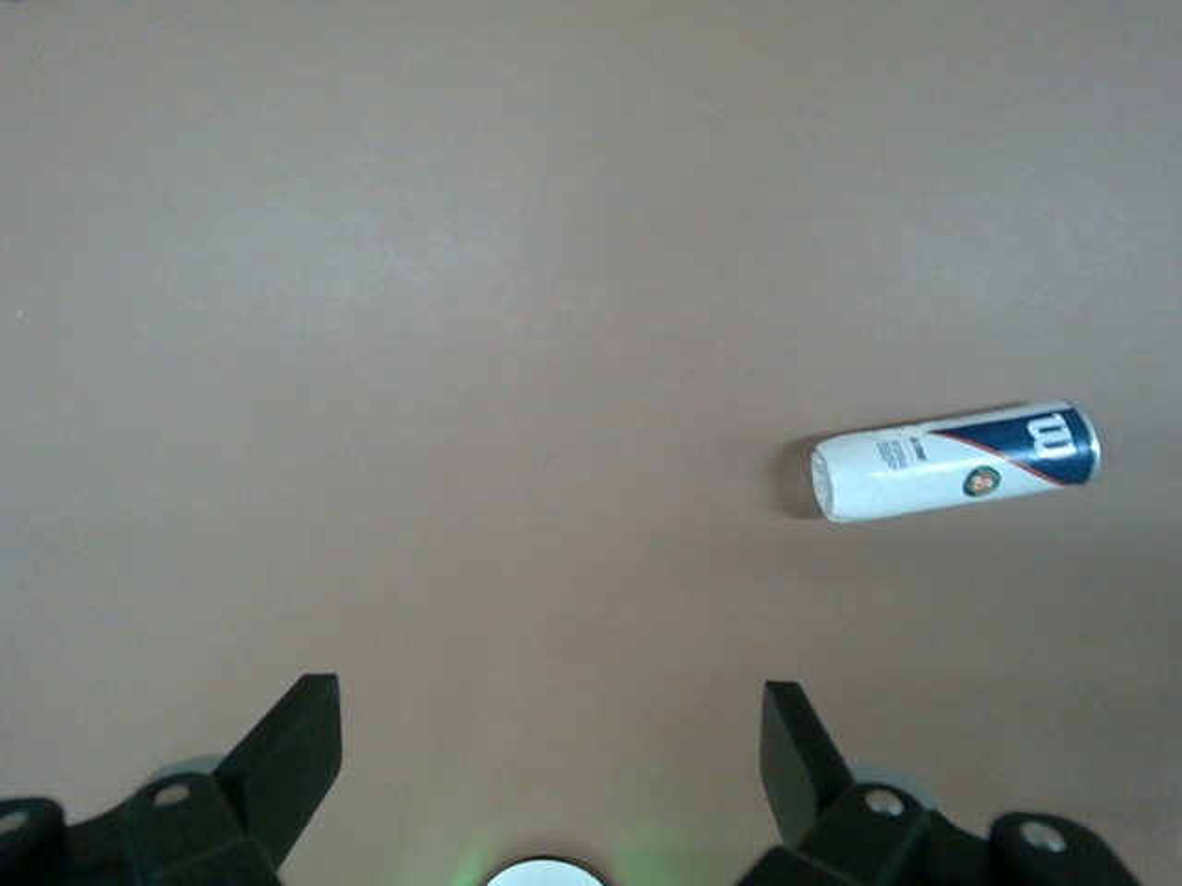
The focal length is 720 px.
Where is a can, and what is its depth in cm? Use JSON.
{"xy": [1040, 447], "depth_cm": 56.8}
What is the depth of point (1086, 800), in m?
0.698
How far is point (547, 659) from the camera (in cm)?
68.0
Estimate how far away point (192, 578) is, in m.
0.672
